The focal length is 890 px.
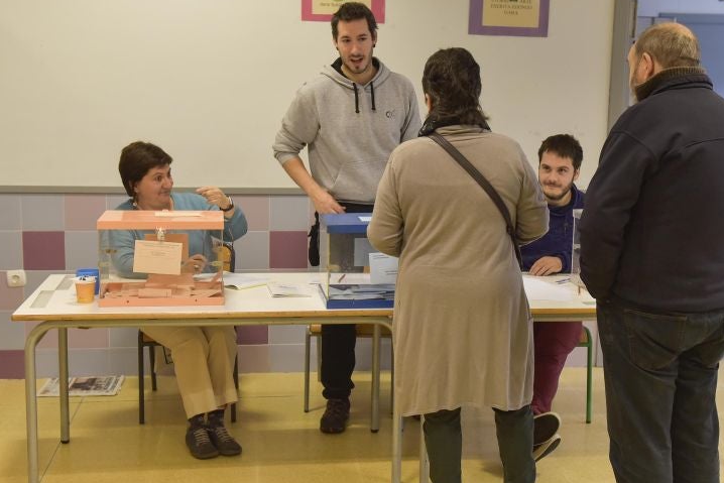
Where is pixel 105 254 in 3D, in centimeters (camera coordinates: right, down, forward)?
(-83, 4, 294)

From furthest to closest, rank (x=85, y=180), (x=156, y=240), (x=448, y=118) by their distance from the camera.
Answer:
1. (x=85, y=180)
2. (x=156, y=240)
3. (x=448, y=118)

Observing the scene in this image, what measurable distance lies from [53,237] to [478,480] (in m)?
2.20

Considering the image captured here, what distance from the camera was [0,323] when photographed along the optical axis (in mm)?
4093

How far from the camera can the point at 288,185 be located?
4.10m

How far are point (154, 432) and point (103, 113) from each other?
143 centimetres

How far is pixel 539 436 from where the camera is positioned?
3.03 meters

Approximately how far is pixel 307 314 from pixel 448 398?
0.60 m

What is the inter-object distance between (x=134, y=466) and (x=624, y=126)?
2071 mm

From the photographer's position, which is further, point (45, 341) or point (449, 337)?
point (45, 341)

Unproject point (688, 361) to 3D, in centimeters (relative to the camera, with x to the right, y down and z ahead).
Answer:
(81, 30, 218)

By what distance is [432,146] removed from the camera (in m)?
2.32

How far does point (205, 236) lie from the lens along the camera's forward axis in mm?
3049

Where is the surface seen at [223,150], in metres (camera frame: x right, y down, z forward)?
(-0.62, -0.41, 4.06)

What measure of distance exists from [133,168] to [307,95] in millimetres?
691

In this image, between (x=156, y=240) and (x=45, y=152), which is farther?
(x=45, y=152)

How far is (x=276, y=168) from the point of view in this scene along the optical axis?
4.09 meters

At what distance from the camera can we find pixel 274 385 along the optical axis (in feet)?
13.4

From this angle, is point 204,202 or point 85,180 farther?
point 85,180

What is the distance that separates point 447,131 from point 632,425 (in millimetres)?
874

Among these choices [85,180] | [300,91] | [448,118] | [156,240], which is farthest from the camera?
[85,180]

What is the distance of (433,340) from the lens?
240 cm

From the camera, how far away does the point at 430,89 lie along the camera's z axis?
2350 millimetres
